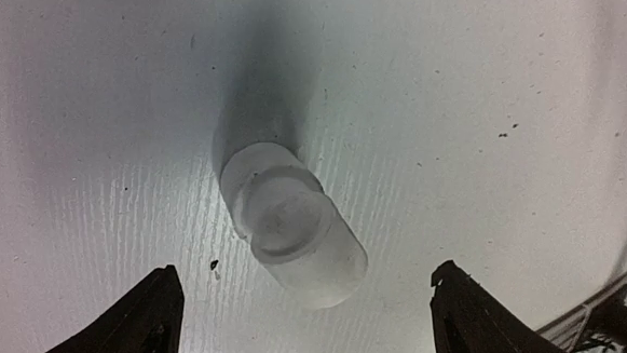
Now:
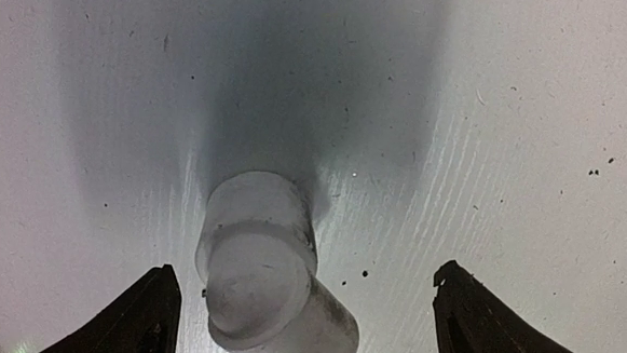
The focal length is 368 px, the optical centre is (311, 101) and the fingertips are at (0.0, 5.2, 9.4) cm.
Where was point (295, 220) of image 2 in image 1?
[305, 167]
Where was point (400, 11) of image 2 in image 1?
[360, 18]
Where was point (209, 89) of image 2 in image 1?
[227, 76]
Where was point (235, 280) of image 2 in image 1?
[285, 202]
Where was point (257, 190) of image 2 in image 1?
[270, 151]
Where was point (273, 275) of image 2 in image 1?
[309, 197]
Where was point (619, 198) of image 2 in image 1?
[527, 156]
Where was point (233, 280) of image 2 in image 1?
[284, 203]
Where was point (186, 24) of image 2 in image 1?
[209, 26]
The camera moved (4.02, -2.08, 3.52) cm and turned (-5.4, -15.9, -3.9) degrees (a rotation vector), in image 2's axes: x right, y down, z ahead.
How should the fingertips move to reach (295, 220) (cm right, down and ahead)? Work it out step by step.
In image 1: (305, 167)
Lens distortion: small
With the camera's turn undone = (305, 167) rotated by (5.4, 15.9, 3.9) degrees = (405, 136)
Parallax in x = 405 - 295 = 110 px
Pixels from centre = 405 - 311 = 94 px
Depth = (focal length × move right - pixels from centre × move ahead) / parallax = (368 × 4.02 - 94 × 3.52) / 110 = (1479.36 - 330.88) / 110 = 1148.48 / 110 = 10.4 cm
Right of the camera = (x - centre x) × depth / focal length = (295 - 311) × 10.4 / 368 = -0.5 cm
Down from the camera = (y - centre y) × depth / focal length = (220 - 101) × 10.4 / 368 = 3.4 cm
From the fingertips = (right, down, depth) - fingertips = (-0.5, 3.4, 10.4) - (0.0, 5.2, 9.4) = (-0.5, -1.8, 1.0) cm
Between the fingers? no
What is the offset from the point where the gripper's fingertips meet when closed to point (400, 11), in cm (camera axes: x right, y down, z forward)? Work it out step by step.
In image 1: (360, 18)
Lens distortion: small
With the camera's turn undone = (360, 18) rotated by (5.4, 15.9, 3.9) degrees = (482, -21)
Parallax in x = 482 - 400 = 82 px
Pixels from centre = 482 - 311 = 171 px
Depth = (focal length × move right - pixels from centre × move ahead) / parallax = (368 × 4.02 - 171 × 3.52) / 82 = (1479.36 - 601.92) / 82 = 877.44 / 82 = 10.7 cm
Right of the camera = (x - centre x) × depth / focal length = (400 - 311) × 10.7 / 368 = 2.6 cm
Down from the camera = (y - centre y) × depth / focal length = (11 - 101) × 10.7 / 368 = -2.6 cm
From the fingertips = (right, down, depth) - fingertips = (2.6, -2.6, 10.7) - (0.0, 5.2, 9.4) = (2.6, -7.8, 1.3) cm
Between the fingers? no
